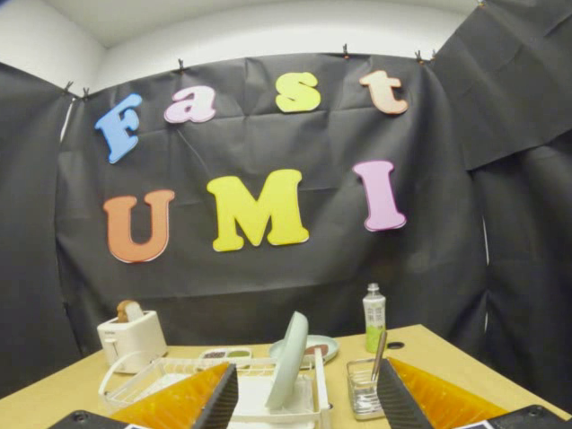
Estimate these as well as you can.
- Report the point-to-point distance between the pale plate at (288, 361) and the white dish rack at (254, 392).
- ~20.3 cm.
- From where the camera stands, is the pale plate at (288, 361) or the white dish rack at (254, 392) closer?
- The pale plate.
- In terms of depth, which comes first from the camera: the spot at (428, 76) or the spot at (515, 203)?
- The spot at (515, 203).
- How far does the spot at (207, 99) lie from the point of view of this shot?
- ~108.5 cm.
